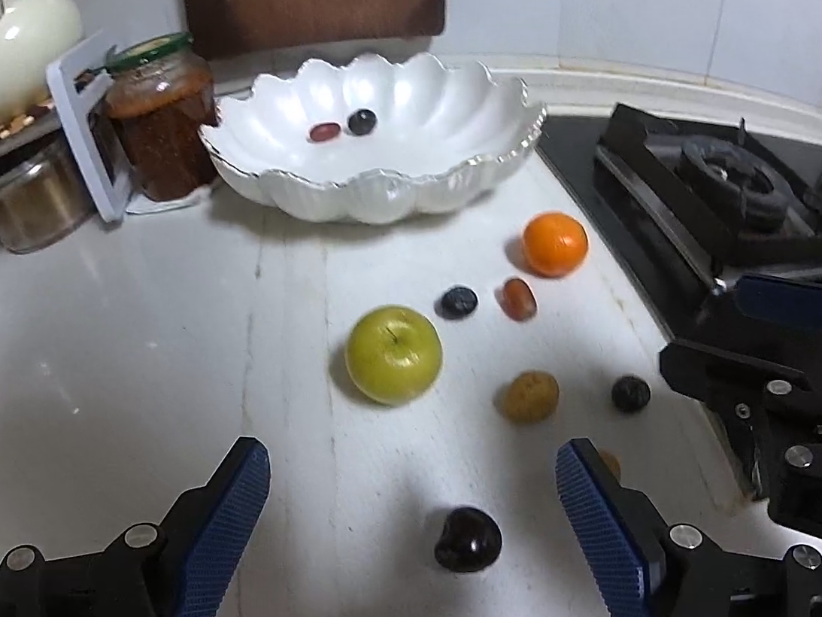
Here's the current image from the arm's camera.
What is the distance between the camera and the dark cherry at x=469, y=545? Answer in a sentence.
The depth is 6.6 in.
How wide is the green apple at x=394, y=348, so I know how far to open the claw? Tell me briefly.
roughly 1.8 in
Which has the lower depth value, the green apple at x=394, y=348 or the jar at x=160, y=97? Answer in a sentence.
Pretty sure it's the green apple.
